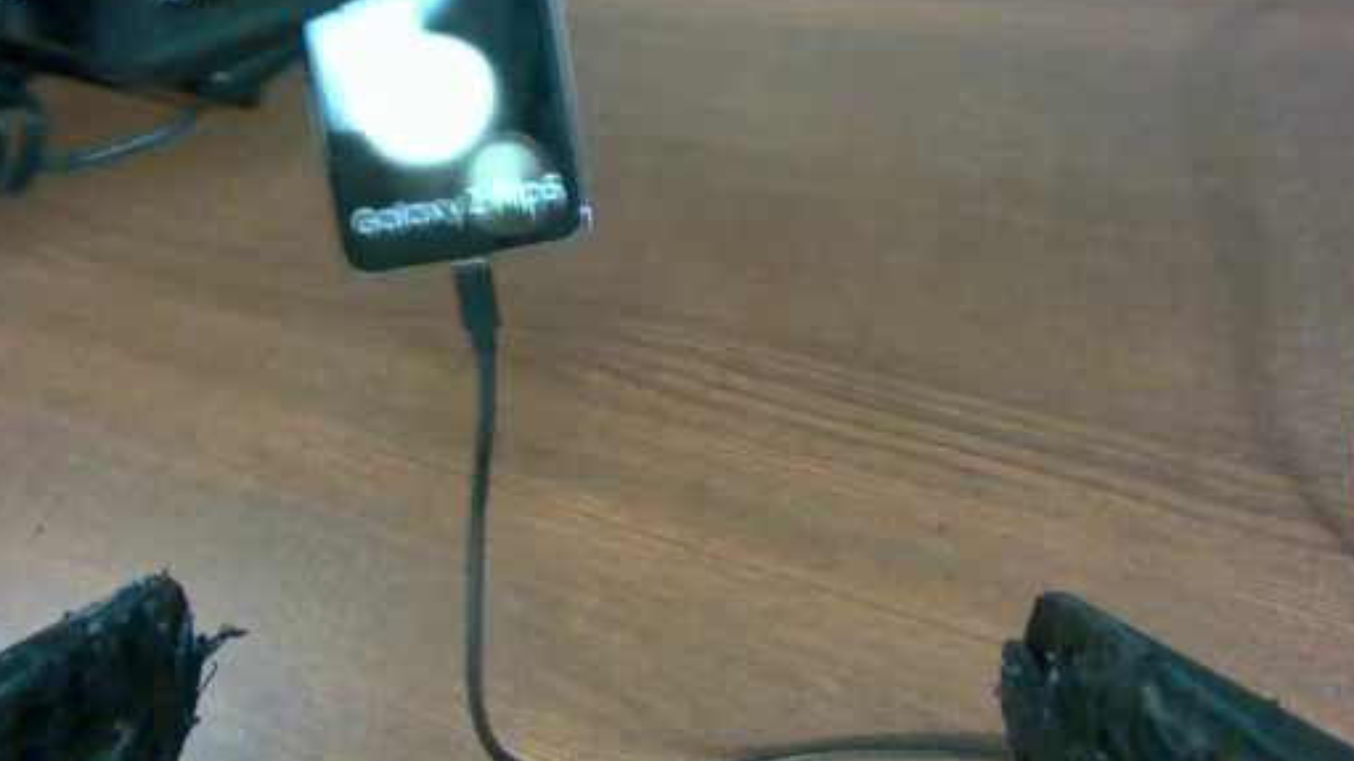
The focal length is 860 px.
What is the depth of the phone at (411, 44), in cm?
22.6
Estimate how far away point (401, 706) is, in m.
0.370
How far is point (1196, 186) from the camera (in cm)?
42.1
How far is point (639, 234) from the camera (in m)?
0.483
